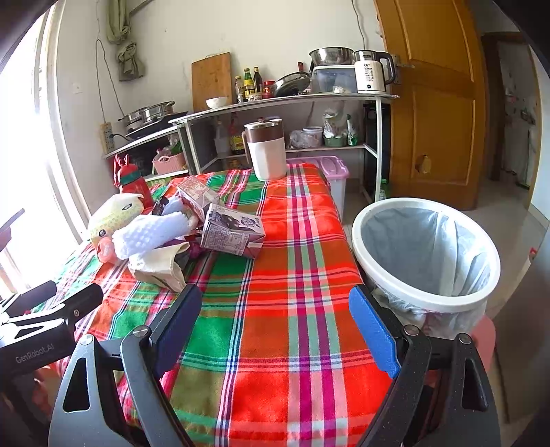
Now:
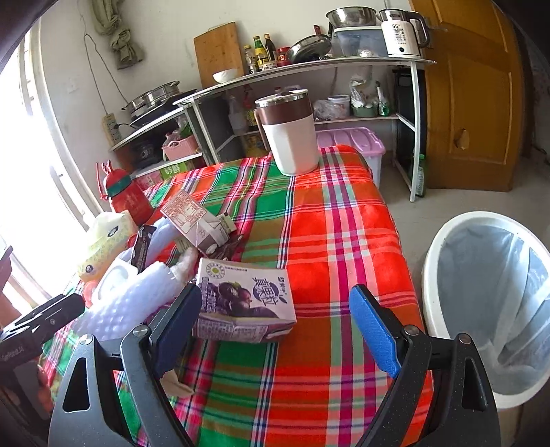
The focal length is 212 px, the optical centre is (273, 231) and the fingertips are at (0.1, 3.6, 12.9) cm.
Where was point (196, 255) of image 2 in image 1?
[197, 221]
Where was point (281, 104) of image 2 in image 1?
[262, 128]
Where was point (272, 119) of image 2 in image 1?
[255, 139]
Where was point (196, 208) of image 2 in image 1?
[203, 186]
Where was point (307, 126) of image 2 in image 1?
[280, 145]
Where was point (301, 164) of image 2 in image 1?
[273, 173]
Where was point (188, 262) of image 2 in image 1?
[192, 223]
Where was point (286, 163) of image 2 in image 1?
[262, 172]
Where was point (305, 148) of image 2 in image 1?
[277, 162]
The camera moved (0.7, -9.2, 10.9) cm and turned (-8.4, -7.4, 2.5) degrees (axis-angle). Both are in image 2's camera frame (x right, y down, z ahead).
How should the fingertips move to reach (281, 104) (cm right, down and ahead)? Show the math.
Match in image 1: (262, 128)
Lens distortion: too large to triangulate
Depth ≈ 26.9 cm
Right of the camera ≈ 1.1 cm
Down from the camera ≈ -18.5 cm
From the fingertips = (right, down, depth) - fingertips = (1.1, -18.5, 26.9) - (0.1, 3.6, 12.9) = (1.0, -22.1, 14.0) cm
Between the fingers? no
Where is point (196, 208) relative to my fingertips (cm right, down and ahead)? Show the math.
Match in image 1: (203, 186)
Lens distortion: small
With the camera's turn undone = (203, 186) rotated by (8.4, 7.4, -2.5) degrees = (228, 157)
Parallax in y = 157 - 208 = -51 px
Pixels from centre = 157 - 231 = -74 px
Depth = (focal length · move down - pixels from centre · move ahead) / parallax = (212 · (-9.2) - (-74) · 10.9) / (-51) = (-1950.4 - (-806.6)) / (-51) = -1143.8 / (-51) = 22.4 cm
Right of the camera ≈ -8.5 cm
Down from the camera ≈ -2.6 cm
From the fingertips = (right, down, depth) - fingertips = (-8.5, -2.6, 22.4) - (0.1, 3.6, 12.9) = (-8.6, -6.2, 9.5) cm
Between the fingers? no
